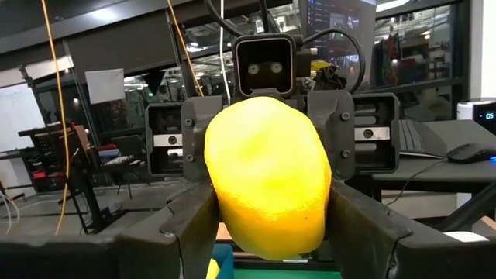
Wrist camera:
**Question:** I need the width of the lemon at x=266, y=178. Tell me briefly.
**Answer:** Approximately 40 mm.

